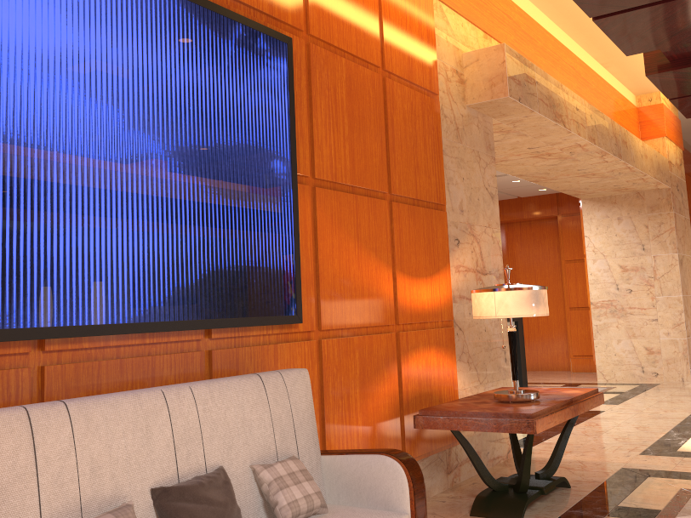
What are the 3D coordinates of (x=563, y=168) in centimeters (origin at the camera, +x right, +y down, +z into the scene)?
(257, -106, 877)

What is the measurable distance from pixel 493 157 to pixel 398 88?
1.63 metres

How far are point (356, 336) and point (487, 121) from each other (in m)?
2.72

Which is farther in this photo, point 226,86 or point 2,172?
point 226,86

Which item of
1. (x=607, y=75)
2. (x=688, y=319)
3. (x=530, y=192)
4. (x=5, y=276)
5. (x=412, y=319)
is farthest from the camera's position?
(x=530, y=192)

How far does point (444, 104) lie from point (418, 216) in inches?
42.3

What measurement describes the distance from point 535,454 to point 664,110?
6809 mm

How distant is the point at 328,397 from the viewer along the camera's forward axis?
3.94 metres

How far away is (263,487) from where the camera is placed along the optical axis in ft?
9.58

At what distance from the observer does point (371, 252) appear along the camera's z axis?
173 inches

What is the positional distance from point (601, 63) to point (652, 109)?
6.30ft

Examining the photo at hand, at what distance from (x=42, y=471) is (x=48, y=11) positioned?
1.55 m

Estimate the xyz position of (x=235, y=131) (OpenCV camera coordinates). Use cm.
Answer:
(-50, -58, 341)

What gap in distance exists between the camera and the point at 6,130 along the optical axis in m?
2.48

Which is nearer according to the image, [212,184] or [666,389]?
[212,184]

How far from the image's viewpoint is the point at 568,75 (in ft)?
26.7

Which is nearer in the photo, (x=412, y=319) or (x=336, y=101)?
(x=336, y=101)

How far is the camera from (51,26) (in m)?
2.64

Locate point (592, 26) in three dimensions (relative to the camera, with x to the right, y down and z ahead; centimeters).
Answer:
(273, -256, 812)

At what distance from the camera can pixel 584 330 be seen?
12665 mm

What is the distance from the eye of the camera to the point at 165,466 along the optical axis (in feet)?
8.58

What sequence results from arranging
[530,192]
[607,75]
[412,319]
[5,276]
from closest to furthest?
[5,276]
[412,319]
[607,75]
[530,192]

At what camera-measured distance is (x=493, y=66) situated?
5.70m
